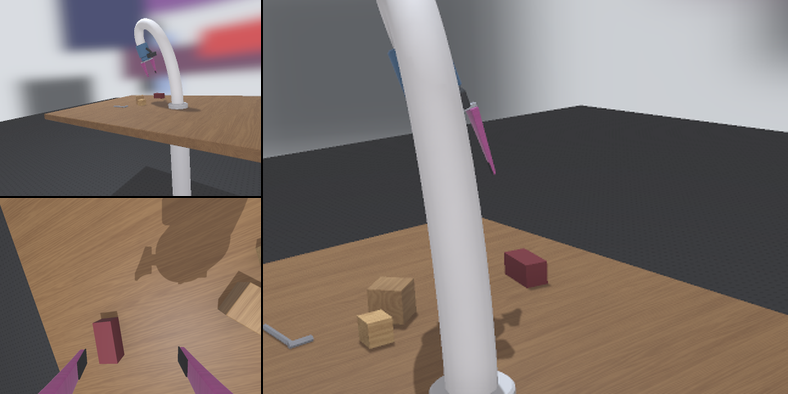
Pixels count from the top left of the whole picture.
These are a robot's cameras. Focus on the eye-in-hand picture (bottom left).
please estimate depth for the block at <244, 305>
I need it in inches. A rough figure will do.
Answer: approximately 8 inches
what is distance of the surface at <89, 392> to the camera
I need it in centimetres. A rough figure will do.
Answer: approximately 33 centimetres
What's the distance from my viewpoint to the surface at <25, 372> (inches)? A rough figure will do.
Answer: approximately 52 inches
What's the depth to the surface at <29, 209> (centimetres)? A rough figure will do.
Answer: approximately 33 centimetres
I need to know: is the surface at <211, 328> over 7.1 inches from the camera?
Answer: yes
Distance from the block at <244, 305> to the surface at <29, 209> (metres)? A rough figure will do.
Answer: approximately 0.42 metres
